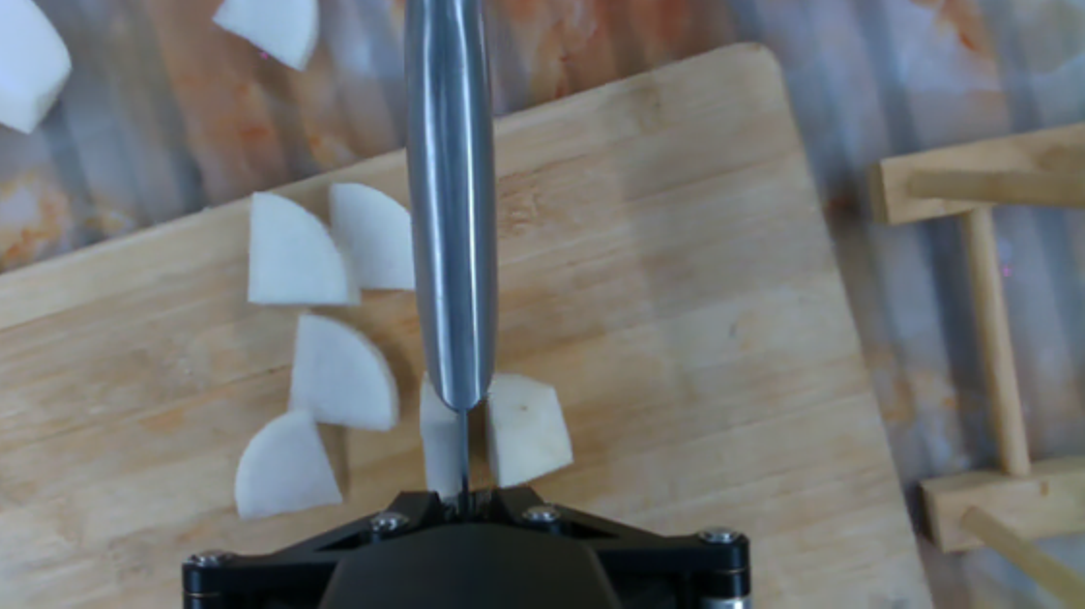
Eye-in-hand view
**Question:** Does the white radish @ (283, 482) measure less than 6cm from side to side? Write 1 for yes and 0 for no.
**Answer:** 1

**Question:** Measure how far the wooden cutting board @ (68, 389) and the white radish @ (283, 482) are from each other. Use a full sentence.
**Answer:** The segment joining the wooden cutting board @ (68, 389) and the white radish @ (283, 482) has a length of 8.1cm.

